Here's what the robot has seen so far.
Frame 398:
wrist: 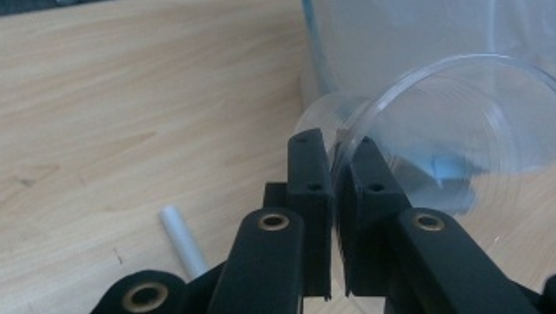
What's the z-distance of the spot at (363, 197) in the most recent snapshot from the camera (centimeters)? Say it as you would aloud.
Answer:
eight centimetres
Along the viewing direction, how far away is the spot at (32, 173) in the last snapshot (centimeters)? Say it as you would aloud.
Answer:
twenty-seven centimetres
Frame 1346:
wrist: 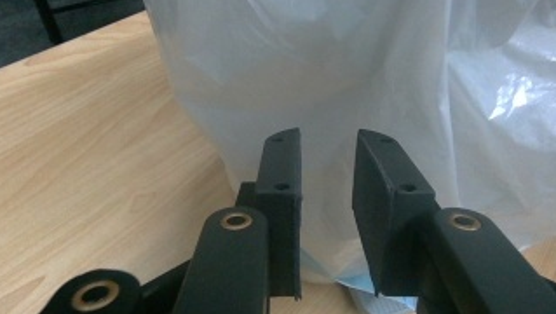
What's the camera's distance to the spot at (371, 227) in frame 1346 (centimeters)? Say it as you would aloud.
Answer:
nine centimetres
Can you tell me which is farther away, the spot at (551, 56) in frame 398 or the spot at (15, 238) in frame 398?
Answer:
the spot at (15, 238) in frame 398
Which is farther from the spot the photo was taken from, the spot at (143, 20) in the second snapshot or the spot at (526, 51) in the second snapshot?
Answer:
the spot at (143, 20) in the second snapshot
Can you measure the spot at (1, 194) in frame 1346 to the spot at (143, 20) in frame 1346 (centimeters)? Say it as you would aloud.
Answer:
twenty-two centimetres
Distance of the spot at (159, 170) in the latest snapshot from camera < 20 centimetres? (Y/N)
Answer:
N
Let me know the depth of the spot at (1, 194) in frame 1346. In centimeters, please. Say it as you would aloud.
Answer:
twenty-seven centimetres
